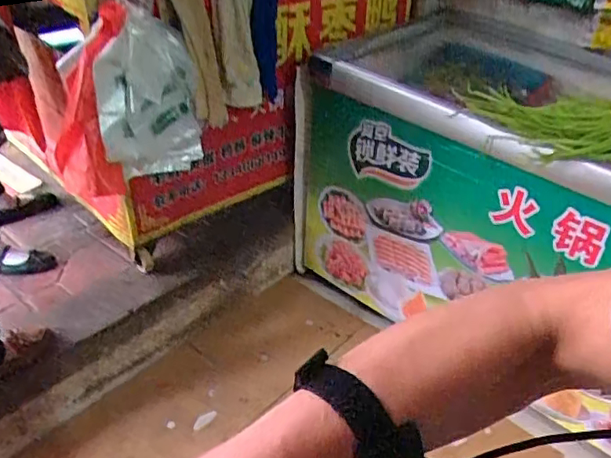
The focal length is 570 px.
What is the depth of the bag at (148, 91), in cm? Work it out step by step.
Edge pixels: (132, 3), (152, 174)
Real span: about 41.2 cm
Span in the image = sqrt((152 - 132)^2 + (174 - 3)^2) = 172 px
Distance = focal length * real span / span in the image = 570 * 41.2 / 172 = 136.5 cm
